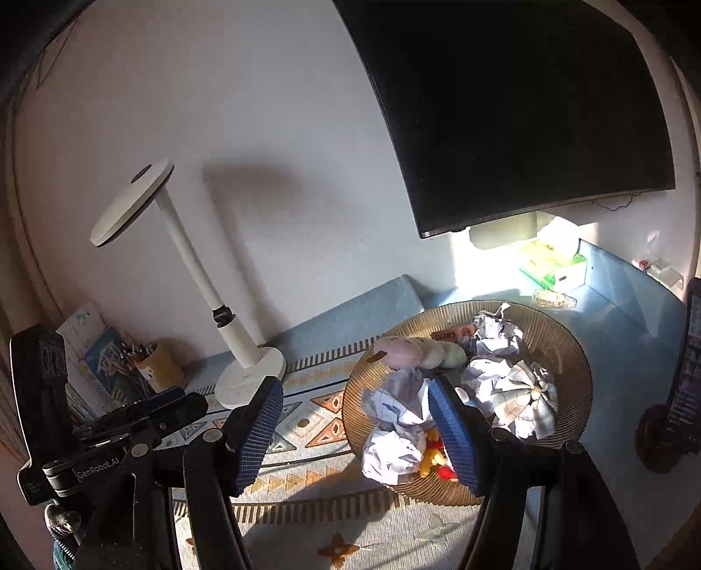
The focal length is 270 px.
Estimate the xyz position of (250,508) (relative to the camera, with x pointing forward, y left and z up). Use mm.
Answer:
(254, 128, -247)

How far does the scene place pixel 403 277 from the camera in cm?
50.7

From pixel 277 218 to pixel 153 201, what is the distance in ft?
0.906

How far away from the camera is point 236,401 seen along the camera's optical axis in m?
0.419

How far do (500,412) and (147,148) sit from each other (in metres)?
0.686

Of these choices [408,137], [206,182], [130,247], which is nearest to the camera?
[408,137]

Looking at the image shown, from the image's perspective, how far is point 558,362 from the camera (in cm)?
23.8

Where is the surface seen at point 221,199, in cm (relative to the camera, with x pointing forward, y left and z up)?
(41.4, 23.7, 20.1)

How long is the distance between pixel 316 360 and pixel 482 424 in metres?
0.417

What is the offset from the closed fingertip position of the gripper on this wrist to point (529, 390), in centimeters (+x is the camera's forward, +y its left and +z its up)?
(8.1, -16.6, -3.8)

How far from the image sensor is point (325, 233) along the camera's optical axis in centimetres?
46.3

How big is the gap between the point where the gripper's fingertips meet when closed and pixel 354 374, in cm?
19.0

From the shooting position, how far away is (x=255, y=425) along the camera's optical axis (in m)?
0.082

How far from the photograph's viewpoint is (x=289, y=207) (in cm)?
43.5

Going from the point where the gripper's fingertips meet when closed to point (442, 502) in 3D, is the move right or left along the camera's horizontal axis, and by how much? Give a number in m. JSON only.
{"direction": "right", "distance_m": 0.069}

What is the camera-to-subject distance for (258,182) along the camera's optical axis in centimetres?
40.7

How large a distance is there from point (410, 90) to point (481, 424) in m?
0.379

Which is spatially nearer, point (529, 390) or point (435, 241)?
point (529, 390)

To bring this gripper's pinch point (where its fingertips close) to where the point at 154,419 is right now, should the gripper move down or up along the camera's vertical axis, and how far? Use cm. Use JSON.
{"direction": "down", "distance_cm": 2.5}

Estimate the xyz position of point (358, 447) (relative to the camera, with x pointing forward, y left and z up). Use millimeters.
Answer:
(235, -5, -130)

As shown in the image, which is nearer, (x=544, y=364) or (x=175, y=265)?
(x=544, y=364)

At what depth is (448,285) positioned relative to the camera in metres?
0.524

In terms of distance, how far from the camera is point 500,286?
48.4 centimetres

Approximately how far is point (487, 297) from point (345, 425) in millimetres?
366

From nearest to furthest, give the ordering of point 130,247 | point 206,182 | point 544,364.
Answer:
1. point 544,364
2. point 206,182
3. point 130,247

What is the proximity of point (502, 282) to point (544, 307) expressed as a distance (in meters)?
0.125
